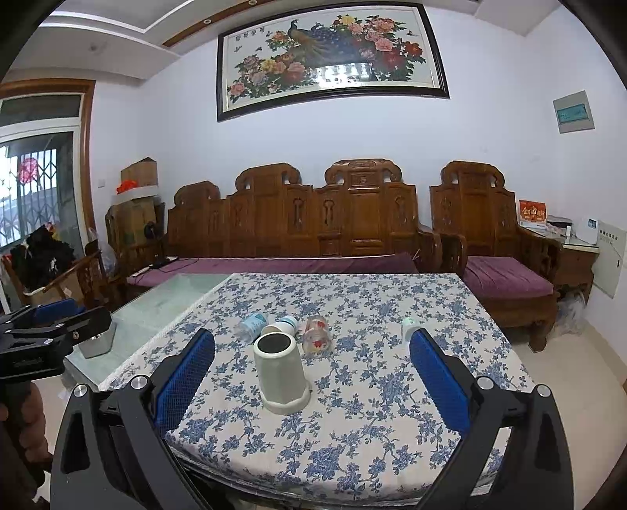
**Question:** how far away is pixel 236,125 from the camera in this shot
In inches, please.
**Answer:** 65.1

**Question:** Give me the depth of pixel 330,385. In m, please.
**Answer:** 0.429

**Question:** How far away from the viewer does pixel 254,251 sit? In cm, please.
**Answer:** 178.3

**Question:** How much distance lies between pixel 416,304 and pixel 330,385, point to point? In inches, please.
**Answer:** 15.9

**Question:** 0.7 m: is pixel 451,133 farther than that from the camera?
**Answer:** yes

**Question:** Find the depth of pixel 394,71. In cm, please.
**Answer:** 124.2

